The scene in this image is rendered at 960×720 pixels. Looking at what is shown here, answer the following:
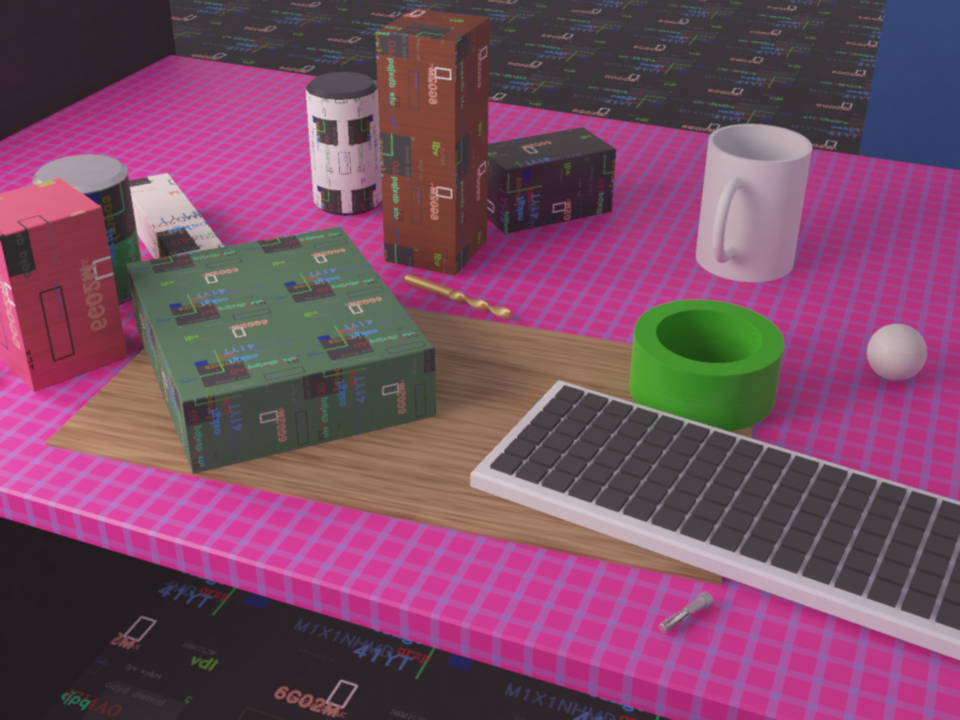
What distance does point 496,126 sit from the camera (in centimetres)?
136.7

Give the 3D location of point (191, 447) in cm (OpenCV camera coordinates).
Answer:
(-19.1, 5.8, 80.3)

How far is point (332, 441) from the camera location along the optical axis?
84.7 cm

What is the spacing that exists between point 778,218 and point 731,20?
353.1 cm

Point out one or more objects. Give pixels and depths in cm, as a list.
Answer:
- can (344,143): 112.2 cm
- box (433,138): 100.2 cm

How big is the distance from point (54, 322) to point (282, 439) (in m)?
0.203

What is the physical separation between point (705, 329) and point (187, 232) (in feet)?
1.466

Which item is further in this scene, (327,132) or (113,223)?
(327,132)

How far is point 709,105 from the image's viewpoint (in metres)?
3.589

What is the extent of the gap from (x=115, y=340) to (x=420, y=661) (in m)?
0.903

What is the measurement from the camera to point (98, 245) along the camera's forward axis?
2.910 ft

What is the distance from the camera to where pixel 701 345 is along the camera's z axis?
92.8cm

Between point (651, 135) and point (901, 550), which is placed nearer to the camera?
point (901, 550)

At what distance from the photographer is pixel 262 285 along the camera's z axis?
36.13 inches

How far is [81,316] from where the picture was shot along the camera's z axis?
0.902m

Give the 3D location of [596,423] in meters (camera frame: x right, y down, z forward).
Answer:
(0.080, 0.044, 0.838)

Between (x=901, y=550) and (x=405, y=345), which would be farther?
(x=405, y=345)

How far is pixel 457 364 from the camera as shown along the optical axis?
3.064 feet
